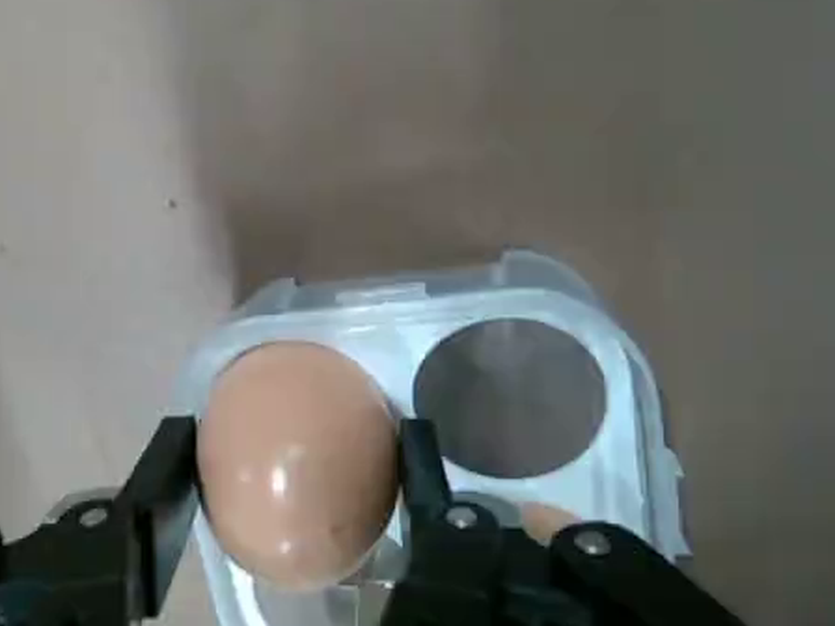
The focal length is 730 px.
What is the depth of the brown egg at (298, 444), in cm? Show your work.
Physical size ≈ 4.6 cm
Edges: (298, 341), (298, 589)
Size in the image = 589 - 341 = 248 px
Depth = focal length · physical size / size in the image = 730 · 4.6 / 248 = 13.5 cm
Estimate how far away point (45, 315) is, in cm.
19.9
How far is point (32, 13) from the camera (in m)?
0.178
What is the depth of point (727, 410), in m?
0.176
